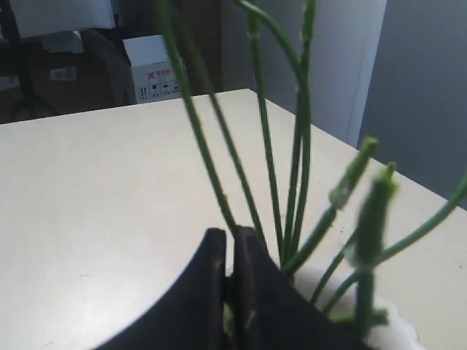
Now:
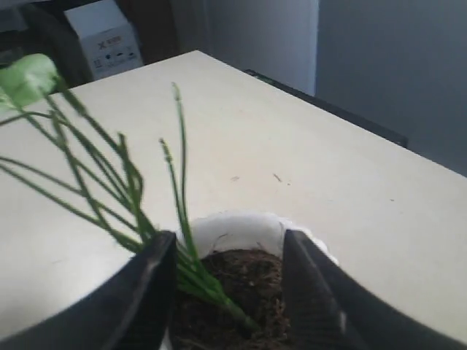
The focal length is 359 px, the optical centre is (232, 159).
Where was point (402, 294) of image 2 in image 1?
out of view
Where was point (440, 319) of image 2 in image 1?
out of view
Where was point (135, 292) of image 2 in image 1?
on the gripper
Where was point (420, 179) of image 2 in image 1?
out of view
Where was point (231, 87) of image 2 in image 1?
[280, 126]
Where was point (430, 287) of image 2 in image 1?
out of view
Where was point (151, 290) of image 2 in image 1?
on the gripper
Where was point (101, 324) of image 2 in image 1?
on the gripper
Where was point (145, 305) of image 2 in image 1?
on the gripper
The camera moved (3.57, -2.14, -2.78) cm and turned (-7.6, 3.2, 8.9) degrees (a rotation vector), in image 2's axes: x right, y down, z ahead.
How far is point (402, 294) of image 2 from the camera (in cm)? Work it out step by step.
Same point in image 1: out of view, so can't triangulate
Estimated depth ≈ 30.2 cm
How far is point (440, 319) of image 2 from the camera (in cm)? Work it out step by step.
Same point in image 1: out of view, so can't triangulate
Estimated depth ≈ 28.4 cm
